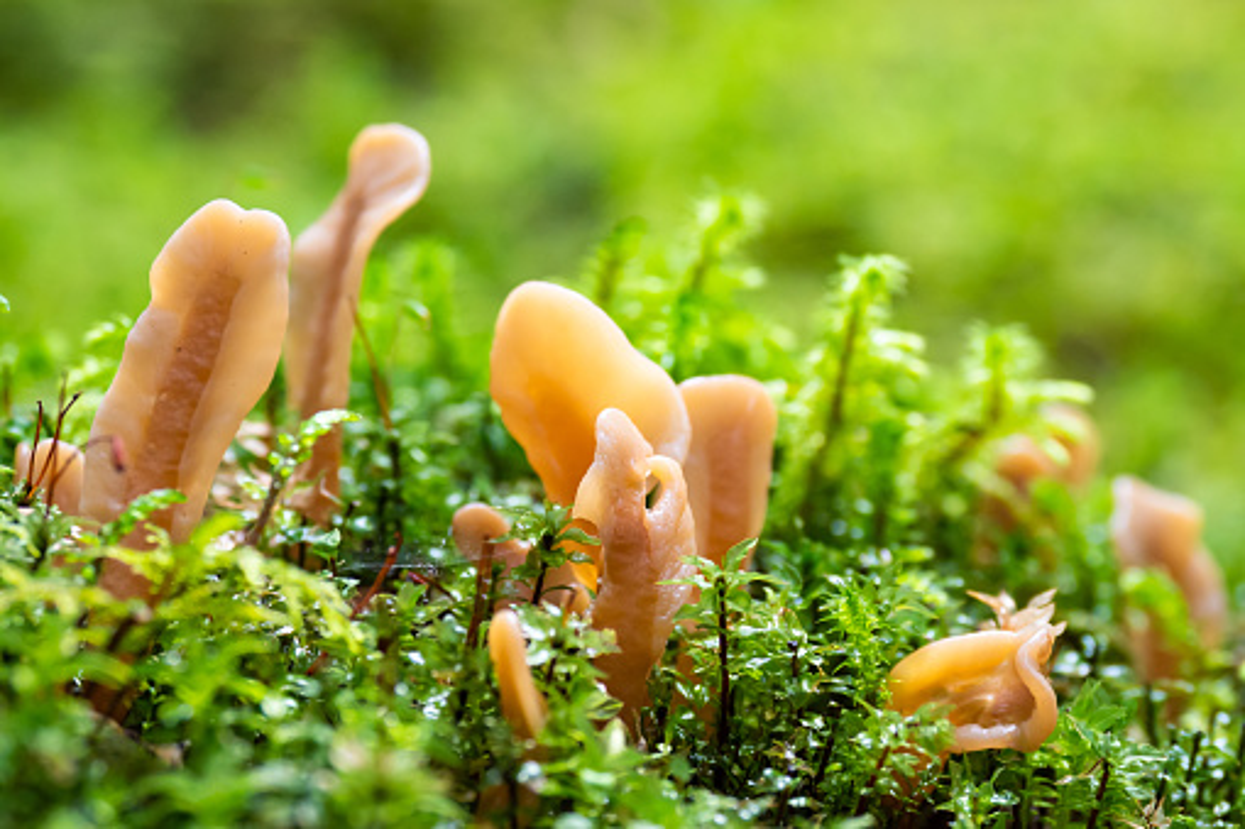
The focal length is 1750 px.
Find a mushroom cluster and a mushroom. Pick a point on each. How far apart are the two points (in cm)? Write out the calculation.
Mushroom cluster: at (627, 463), depth: about 14.1 cm
Mushroom: at (189, 372), depth: about 14.3 cm
Difference across the image: about 3.6 cm
Depth difference = 14.3 - 14.1 = 0.2 cm
Distance = sqrt(difference across the image^2 + depth difference^2) = sqrt(3.6^2 + 0.2^2) = 3.6 cm
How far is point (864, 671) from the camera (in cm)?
14.7
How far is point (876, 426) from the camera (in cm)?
20.5
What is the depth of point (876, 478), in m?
0.203
